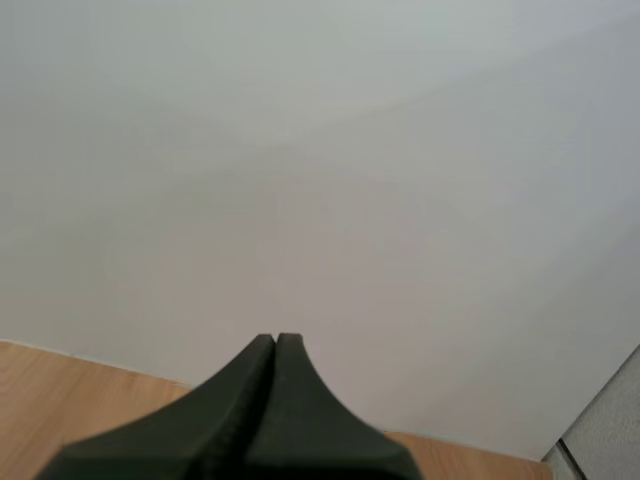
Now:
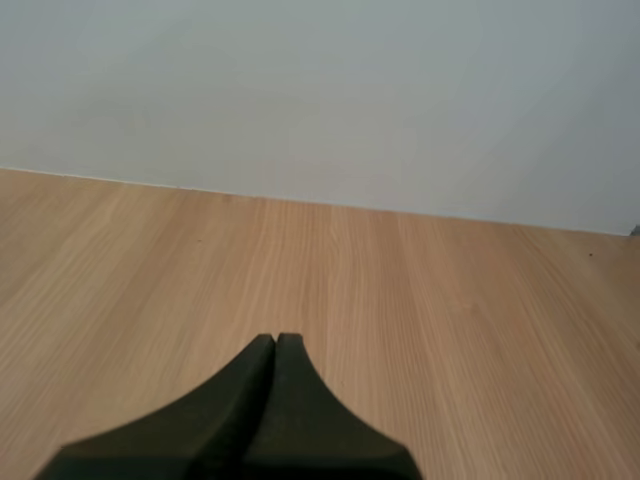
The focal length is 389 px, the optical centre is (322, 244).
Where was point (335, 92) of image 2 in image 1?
[264, 303]
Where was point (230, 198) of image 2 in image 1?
[134, 380]
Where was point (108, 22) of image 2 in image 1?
[29, 203]
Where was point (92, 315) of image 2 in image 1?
out of view
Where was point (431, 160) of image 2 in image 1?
[355, 374]
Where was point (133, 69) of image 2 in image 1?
[48, 246]
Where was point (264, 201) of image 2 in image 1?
[172, 388]
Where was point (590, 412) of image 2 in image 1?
out of view
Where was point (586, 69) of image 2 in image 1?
[507, 323]
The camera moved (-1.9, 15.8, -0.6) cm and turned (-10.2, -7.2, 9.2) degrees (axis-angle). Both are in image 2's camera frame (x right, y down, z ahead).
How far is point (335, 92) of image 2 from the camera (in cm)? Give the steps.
Match in image 1: (264, 303)
Lens distortion: small
With the camera's turn undone = (264, 303) rotated by (10.2, 7.2, -9.2) degrees = (318, 238)
Disparity in y = 238 − 92 = 146 px
Pixels from centre = 238 − 244 = -6 px
Depth = (focal length × move down − pixels from centre × move ahead) ÷ disparity = (389 × 15.8 − (-6) × (-0.6)) ÷ 146 = (6146.2 − 3.6) ÷ 146 = 6142.6 ÷ 146 = 42.1 cm
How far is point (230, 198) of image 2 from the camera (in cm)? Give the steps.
Match in image 1: (134, 380)
Lens distortion: small
With the camera's turn undone = (134, 380) rotated by (10.2, 7.2, -9.2) degrees = (215, 323)
Disparity in y = 323 − 198 = 125 px
Pixels from centre = 323 − 244 = 79 px
Depth = (focal length × move down − pixels from centre × move ahead) ÷ disparity = (389 × 15.8 − 79 × (-0.6)) ÷ 125 = (6146.2 − (-47.4)) ÷ 125 = 6193.6 ÷ 125 = 49.5 cm
